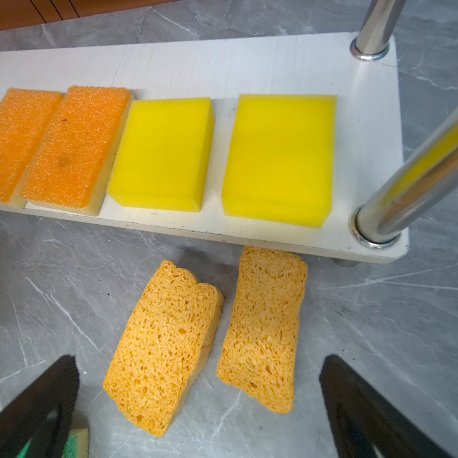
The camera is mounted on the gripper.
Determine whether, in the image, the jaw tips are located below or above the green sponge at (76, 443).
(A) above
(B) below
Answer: A
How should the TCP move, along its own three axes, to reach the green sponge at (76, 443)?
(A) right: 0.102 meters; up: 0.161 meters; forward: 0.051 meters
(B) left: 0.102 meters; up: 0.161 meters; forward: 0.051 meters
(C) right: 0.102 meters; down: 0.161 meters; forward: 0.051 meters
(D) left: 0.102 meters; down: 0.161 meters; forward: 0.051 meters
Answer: D
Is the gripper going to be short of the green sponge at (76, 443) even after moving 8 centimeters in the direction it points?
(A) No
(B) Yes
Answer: A
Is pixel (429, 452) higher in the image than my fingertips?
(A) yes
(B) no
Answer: B
